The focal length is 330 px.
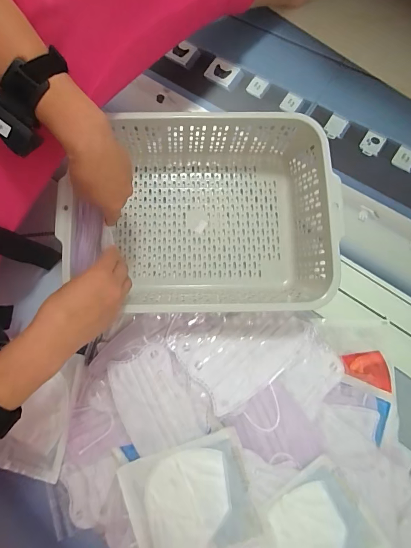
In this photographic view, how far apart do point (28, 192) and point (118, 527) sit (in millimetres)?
452

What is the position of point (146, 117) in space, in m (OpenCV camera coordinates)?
(-0.082, -0.218, 0.417)

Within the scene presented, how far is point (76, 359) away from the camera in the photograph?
0.493m

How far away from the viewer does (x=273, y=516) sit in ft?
1.574

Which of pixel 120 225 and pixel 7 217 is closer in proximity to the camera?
pixel 7 217

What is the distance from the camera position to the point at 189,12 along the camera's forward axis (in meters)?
0.373

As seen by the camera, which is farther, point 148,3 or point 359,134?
point 359,134

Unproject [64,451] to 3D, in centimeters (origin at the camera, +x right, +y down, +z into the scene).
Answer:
(-20.3, 23.8, 50.7)

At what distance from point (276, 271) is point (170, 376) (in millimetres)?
218

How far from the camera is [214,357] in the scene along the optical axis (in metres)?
0.492

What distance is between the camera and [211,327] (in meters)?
0.502

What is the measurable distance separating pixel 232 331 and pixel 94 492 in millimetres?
285

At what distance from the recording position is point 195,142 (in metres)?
0.487

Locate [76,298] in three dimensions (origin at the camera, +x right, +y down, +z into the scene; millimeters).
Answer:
(-132, 19, 333)

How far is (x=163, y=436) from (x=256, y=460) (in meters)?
0.123

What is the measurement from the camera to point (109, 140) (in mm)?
309

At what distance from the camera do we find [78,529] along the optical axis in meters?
0.508

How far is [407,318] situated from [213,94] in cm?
47.3

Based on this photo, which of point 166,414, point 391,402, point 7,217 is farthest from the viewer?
point 391,402

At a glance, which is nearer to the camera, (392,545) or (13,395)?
(13,395)

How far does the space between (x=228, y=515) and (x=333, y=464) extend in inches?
5.81

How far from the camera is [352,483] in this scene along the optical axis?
0.494m

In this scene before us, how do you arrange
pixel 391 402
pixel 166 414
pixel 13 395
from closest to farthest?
pixel 13 395, pixel 166 414, pixel 391 402
